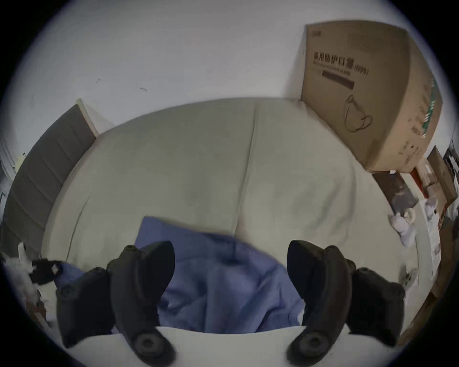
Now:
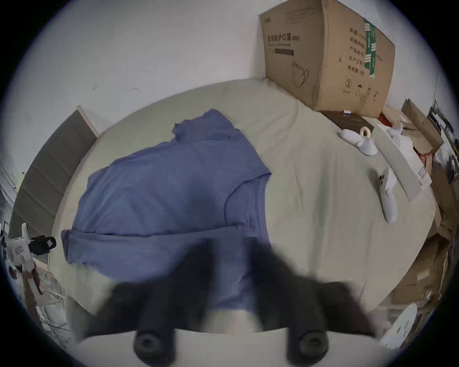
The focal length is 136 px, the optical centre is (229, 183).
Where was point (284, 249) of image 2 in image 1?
out of view
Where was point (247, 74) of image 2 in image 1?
[280, 92]
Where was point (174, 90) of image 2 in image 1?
[188, 99]
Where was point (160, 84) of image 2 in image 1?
[171, 89]
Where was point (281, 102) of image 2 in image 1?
[332, 152]
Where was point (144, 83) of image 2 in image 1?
[152, 84]
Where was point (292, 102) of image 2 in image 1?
[344, 153]
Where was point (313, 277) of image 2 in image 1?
out of view
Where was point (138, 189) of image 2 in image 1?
hidden
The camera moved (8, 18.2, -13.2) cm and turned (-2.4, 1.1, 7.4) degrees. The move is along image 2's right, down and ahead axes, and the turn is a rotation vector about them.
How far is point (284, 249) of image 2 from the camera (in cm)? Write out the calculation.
In image 1: out of view, so can't triangulate
Estimated depth: about 18.1 cm
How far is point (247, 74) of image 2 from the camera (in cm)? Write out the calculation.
In image 1: (280, 92)
Lens distortion: too large to triangulate
Estimated depth: about 74.1 cm
